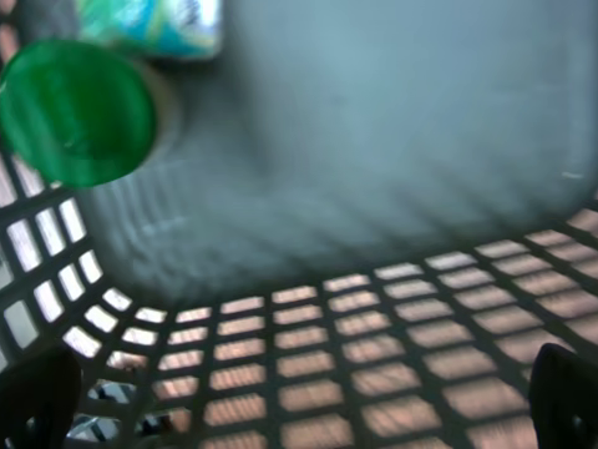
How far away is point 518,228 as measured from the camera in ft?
0.961

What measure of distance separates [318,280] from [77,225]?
16.2 cm

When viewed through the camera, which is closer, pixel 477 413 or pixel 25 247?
pixel 477 413

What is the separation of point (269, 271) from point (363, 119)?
0.405ft

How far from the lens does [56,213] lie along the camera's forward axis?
23.7 centimetres

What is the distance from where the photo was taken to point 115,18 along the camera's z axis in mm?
217

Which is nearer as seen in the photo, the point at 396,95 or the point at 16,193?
the point at 16,193

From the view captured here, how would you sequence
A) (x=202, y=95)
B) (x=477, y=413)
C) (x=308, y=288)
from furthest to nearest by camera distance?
1. (x=308, y=288)
2. (x=202, y=95)
3. (x=477, y=413)

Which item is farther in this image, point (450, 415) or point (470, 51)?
point (470, 51)

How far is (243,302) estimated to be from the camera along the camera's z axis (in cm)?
27.8

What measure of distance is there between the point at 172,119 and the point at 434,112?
0.555 feet

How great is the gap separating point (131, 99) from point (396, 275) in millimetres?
193

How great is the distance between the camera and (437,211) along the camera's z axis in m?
0.289

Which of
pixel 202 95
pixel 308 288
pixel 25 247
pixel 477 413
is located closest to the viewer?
pixel 477 413

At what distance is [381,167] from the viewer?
0.918 feet

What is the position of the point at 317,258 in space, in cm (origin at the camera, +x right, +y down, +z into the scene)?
(1.3, 2.4, 29.1)

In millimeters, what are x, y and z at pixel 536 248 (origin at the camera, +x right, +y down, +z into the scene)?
(159, 16, 271)

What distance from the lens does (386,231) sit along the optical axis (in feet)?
0.953

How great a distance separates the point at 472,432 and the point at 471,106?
20.2 centimetres

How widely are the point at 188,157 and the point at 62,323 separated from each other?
4.92 inches

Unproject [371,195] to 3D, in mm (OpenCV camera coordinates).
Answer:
(51, -20, 284)

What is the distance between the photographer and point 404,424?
0.173 meters

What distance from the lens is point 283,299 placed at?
0.894 ft
